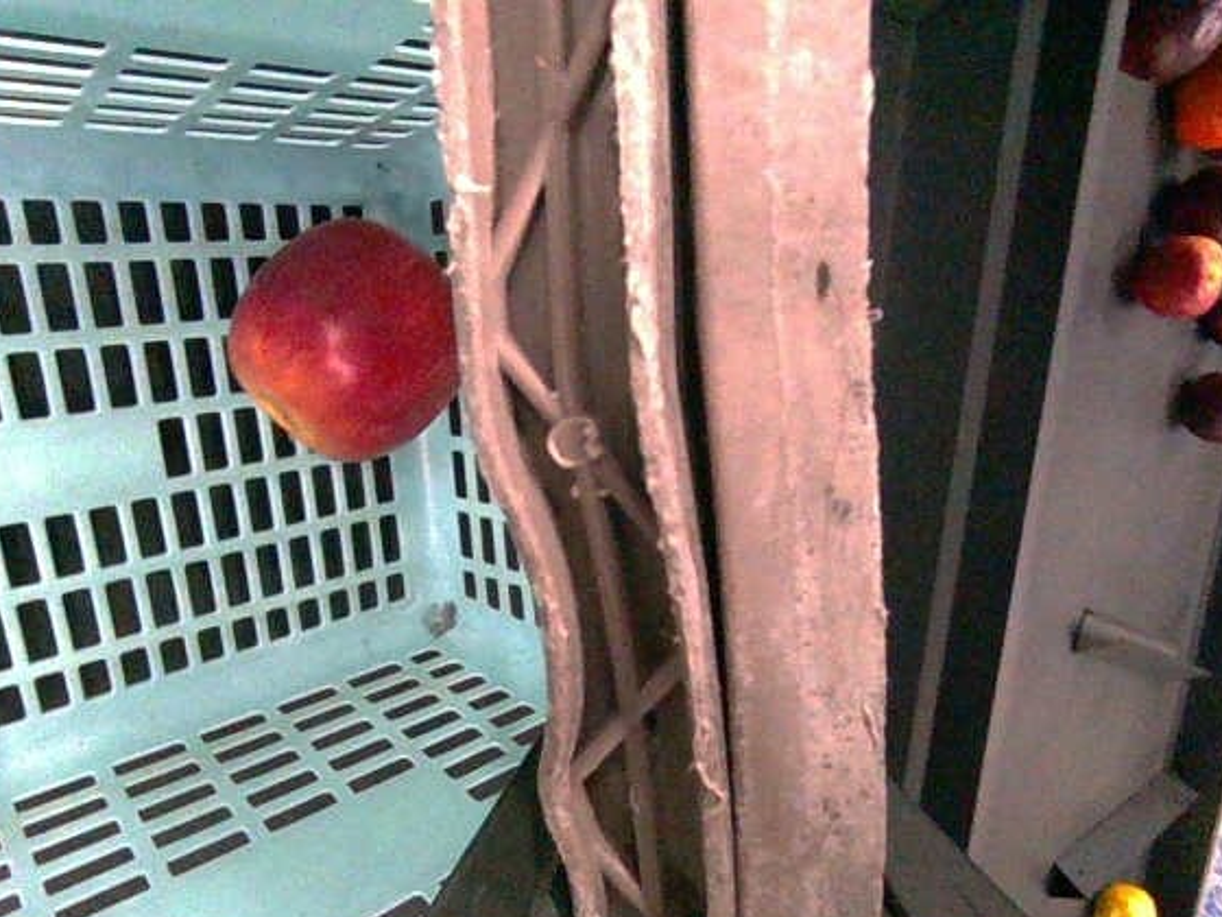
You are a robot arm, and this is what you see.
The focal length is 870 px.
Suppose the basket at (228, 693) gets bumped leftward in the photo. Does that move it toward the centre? No
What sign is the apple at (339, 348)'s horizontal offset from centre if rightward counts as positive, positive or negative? Negative
